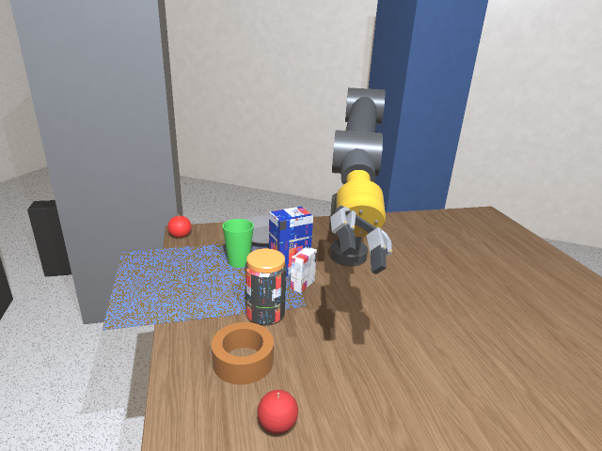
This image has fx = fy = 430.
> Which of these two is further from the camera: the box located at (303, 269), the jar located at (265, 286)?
It's the box.
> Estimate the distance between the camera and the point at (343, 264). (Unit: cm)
Around 114.9 cm.
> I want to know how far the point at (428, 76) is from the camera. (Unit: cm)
230.6 cm or so.
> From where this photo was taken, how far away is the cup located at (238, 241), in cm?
Close to 107.2 cm.
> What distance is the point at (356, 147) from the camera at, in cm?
75.2 cm from the camera.
